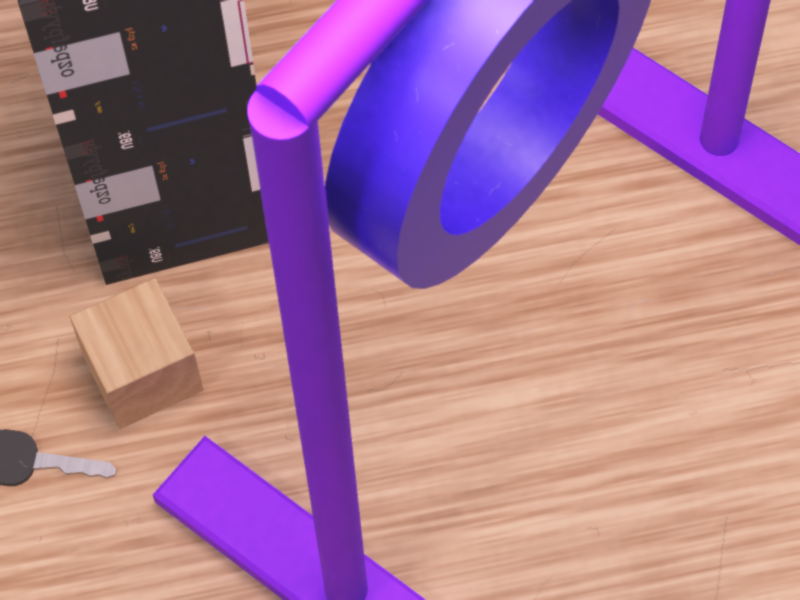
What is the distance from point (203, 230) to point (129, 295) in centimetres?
4.3

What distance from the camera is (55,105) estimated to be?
769 mm

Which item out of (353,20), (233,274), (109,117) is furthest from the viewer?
(233,274)

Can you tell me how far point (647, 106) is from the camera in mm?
908

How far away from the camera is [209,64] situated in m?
0.773

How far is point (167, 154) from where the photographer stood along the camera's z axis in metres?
0.817

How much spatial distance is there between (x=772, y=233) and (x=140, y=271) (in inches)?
9.75

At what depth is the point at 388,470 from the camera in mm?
856

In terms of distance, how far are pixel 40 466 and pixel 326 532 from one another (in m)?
0.155

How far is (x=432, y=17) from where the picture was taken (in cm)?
54.5

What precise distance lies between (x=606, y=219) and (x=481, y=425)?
0.101 m

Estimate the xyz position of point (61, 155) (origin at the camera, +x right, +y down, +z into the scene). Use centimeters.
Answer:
(-13.6, -5.8, 91.8)

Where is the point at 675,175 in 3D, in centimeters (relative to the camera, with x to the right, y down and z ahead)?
(11.0, -4.9, 90.8)

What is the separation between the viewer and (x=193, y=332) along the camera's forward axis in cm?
88.3

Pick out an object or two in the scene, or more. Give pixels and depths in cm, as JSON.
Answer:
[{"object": "cube", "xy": [137, 353], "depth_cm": 84.0}]

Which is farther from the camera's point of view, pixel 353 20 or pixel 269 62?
pixel 269 62

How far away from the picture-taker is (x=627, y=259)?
2.927ft

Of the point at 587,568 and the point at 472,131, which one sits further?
the point at 587,568
